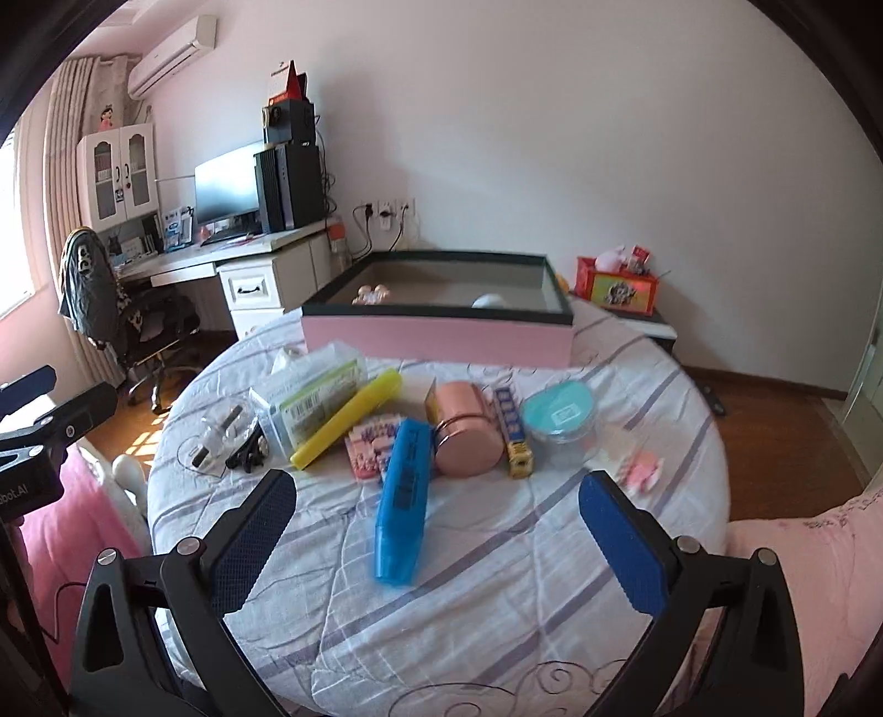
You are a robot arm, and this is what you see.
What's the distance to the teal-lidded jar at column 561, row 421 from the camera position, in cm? 19.8 cm
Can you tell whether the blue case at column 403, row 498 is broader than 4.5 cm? no
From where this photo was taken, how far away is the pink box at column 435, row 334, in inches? 12.8 in
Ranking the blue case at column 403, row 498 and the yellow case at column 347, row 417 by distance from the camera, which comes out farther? the yellow case
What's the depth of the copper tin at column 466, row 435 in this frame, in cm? 20.2 cm
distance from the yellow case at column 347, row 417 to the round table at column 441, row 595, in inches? 5.2 in
